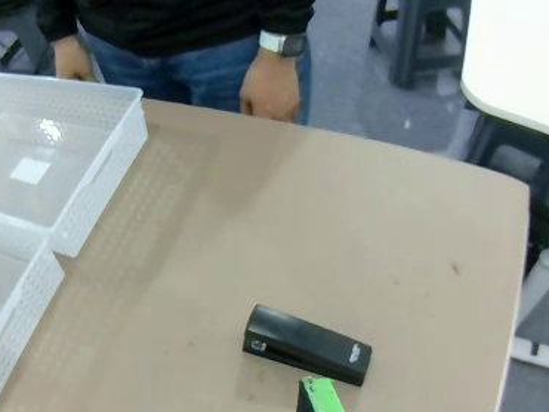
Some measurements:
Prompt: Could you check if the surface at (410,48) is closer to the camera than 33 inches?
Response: No.

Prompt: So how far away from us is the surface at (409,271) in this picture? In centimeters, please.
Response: Somewhere near 53.6 centimeters.

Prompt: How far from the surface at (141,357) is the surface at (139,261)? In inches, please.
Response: Close to 4.4 inches.

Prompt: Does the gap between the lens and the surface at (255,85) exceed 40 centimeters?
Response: Yes.

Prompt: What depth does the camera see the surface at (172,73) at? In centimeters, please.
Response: It's about 84.2 centimeters away.

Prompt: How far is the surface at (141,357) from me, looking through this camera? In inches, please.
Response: It's roughly 19.7 inches from the lens.

